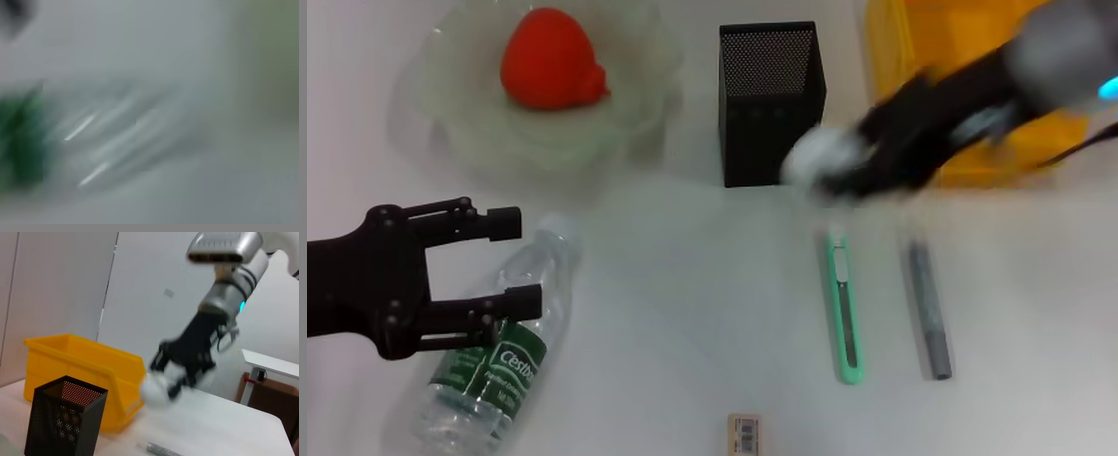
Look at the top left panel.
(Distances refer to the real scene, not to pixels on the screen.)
pixel 91,213–pixel 207,130 distance: 9.3 centimetres
the bottle @ 33,142 distance from viewpoint: 40.2 centimetres
nearer the camera, pixel 150,16 or pixel 207,130: pixel 207,130
farthest of pixel 91,213 and pixel 203,14: pixel 203,14
pixel 36,193 camera range: 39.2 centimetres
camera-to-pixel 98,93 distance: 43.1 centimetres
